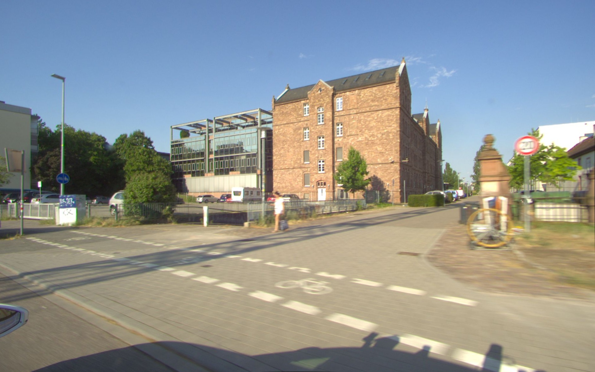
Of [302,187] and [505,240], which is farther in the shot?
[302,187]

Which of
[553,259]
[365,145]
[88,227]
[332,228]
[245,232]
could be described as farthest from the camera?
[365,145]

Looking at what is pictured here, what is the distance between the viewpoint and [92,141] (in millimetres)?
60536

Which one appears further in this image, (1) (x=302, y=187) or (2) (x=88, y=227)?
(1) (x=302, y=187)

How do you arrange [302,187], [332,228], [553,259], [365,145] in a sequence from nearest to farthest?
[553,259] → [332,228] → [365,145] → [302,187]

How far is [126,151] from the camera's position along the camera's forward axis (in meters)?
64.2

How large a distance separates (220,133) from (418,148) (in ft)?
131

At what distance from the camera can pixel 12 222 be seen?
19.2 meters

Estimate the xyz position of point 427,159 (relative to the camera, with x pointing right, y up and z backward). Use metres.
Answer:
(27.88, 6.71, -65.58)

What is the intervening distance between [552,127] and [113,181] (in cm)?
8770

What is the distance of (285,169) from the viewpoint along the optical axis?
53.6 m

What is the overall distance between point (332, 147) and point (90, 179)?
155ft

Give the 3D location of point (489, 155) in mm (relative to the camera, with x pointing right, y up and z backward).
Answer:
(7608, 1383, -12075)

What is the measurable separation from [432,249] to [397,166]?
3678cm

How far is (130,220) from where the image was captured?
1638 cm

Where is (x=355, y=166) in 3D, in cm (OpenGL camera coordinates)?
(744, 314, -3913)

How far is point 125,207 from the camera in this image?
1729 cm

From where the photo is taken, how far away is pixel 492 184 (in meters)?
12.0

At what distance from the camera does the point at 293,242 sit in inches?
388

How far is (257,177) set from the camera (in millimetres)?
56802

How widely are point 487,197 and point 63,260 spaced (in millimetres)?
14148

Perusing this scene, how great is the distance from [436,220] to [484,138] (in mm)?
5896

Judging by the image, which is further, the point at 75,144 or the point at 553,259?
the point at 75,144
